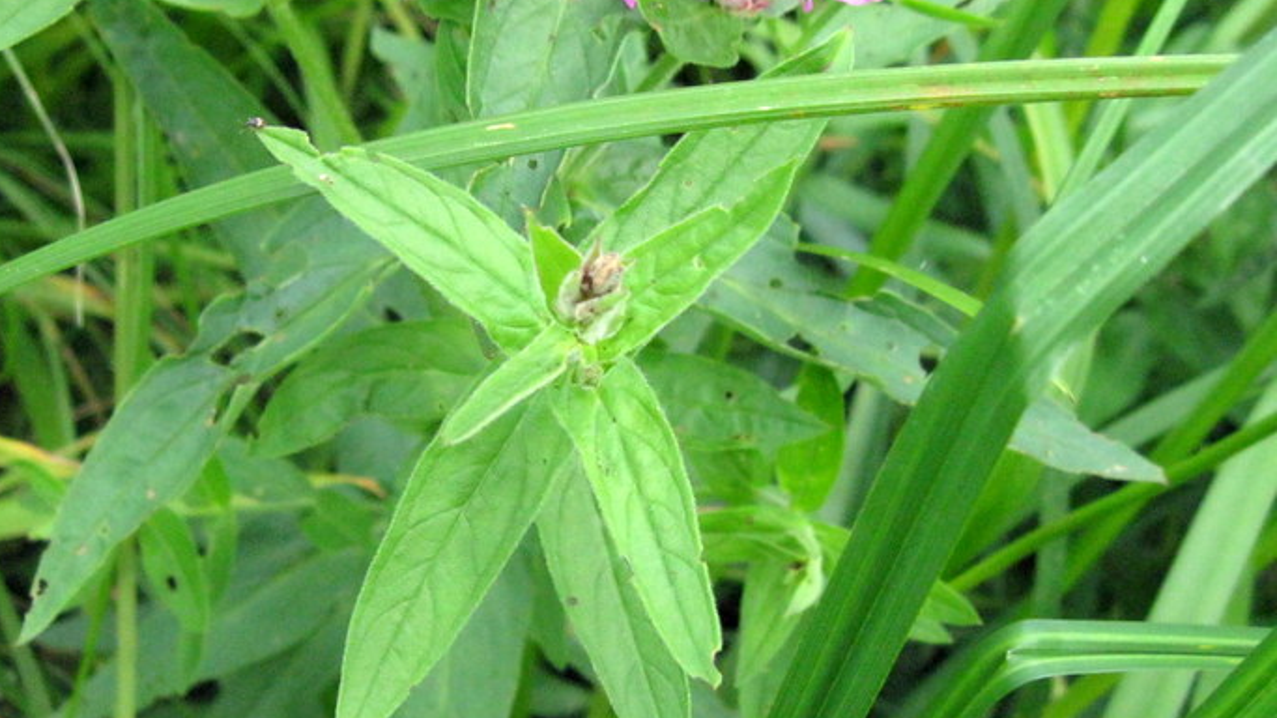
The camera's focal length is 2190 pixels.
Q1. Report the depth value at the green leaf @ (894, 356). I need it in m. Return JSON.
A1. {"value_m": 0.320}

